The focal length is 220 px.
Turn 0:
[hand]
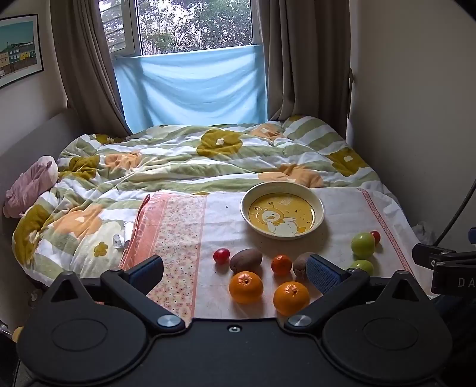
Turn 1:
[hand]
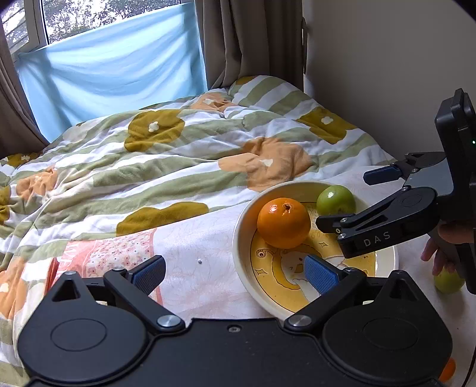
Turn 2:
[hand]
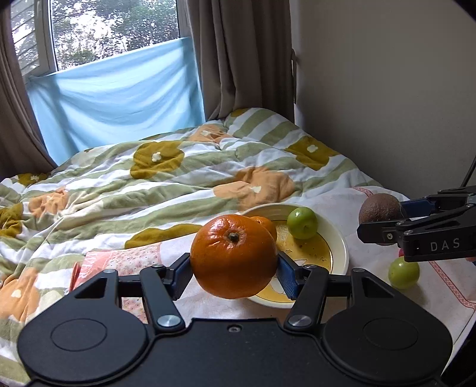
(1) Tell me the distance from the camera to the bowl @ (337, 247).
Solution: Approx. 0.323 metres.
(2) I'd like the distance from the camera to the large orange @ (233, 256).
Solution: Approx. 0.119 metres.
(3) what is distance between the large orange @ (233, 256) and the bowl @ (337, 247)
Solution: Approx. 0.265 metres.
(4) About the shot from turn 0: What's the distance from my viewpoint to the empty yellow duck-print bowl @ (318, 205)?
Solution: Approx. 0.513 metres.
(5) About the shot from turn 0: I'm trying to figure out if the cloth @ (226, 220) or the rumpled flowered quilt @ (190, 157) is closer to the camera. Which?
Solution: The cloth.
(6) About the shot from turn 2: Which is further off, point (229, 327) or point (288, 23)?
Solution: Point (288, 23).
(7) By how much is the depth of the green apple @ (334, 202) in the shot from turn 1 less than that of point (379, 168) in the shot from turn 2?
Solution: 0.649 metres.
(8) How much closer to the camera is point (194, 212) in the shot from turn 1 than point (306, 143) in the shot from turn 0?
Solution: 0.677 metres.
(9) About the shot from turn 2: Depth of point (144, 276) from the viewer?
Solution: Approx. 0.091 metres.
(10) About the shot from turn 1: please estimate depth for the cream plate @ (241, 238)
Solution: Approx. 0.247 metres.
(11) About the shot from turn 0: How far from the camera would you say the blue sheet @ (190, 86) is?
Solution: Approx. 1.493 metres.
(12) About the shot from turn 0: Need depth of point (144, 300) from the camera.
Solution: Approx. 0.072 metres.
